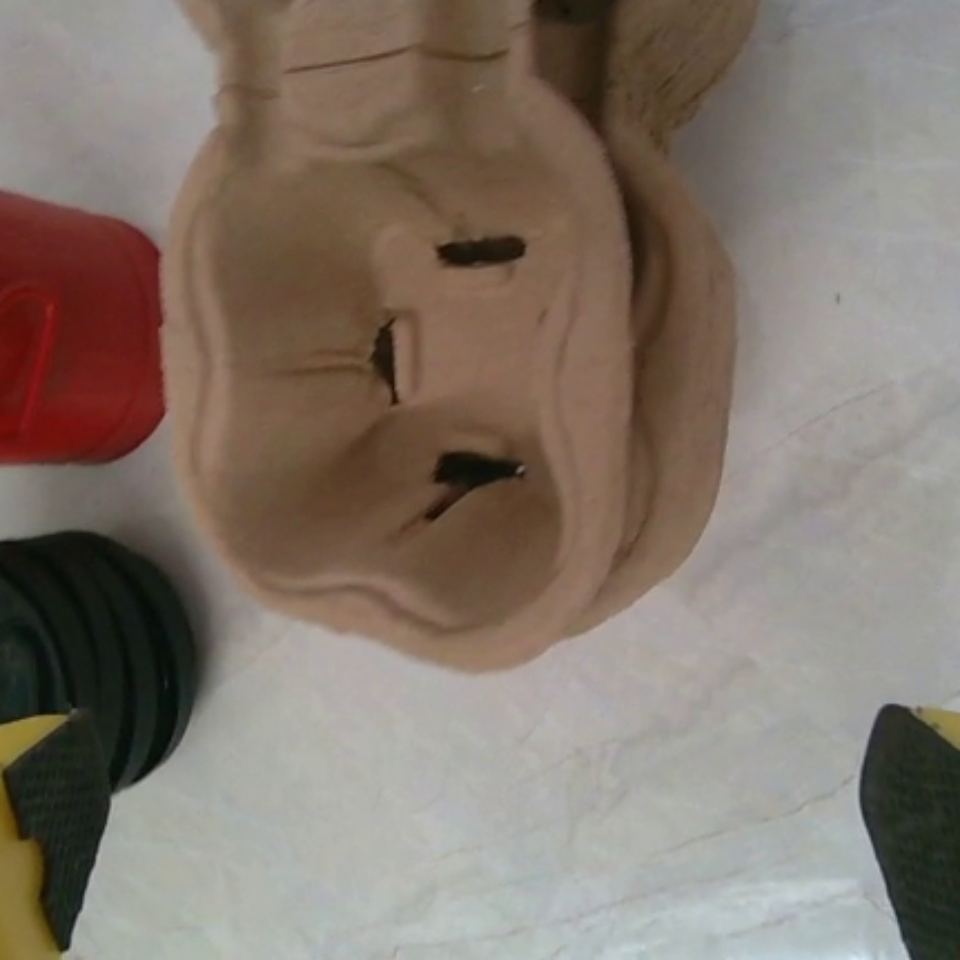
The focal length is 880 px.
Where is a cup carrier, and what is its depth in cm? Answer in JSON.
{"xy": [437, 335], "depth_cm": 20.2}
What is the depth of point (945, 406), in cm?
21.6
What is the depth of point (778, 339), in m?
0.23
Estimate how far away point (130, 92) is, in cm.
31.1
